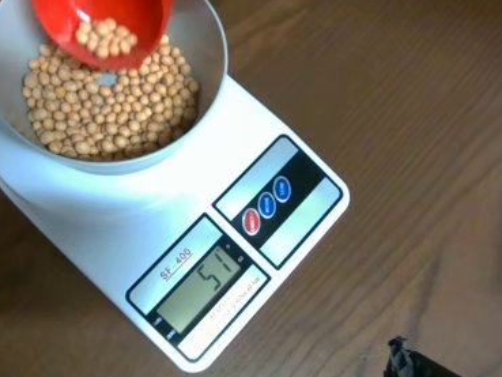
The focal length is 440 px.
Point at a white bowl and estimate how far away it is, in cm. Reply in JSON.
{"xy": [15, 36], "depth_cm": 23.5}
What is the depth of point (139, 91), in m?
0.249
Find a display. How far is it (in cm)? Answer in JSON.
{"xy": [206, 281], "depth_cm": 25.4}
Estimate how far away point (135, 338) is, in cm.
26.0
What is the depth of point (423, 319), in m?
0.276
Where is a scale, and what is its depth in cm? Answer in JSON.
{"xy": [188, 232], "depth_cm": 25.8}
